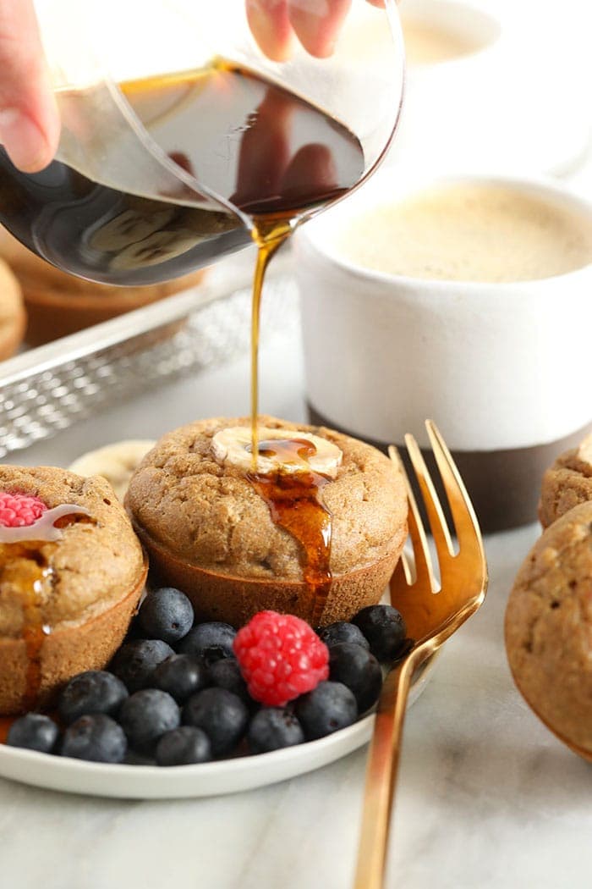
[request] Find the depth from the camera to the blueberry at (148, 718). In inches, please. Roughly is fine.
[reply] Roughly 15 in
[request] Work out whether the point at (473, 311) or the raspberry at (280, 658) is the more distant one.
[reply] The point at (473, 311)
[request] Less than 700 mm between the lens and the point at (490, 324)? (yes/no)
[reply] Yes
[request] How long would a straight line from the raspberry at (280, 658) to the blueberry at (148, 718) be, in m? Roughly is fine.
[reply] Roughly 0.03 m
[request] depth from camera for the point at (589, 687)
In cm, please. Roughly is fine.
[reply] Roughly 36 cm
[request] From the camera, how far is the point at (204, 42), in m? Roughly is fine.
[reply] Roughly 0.38 m
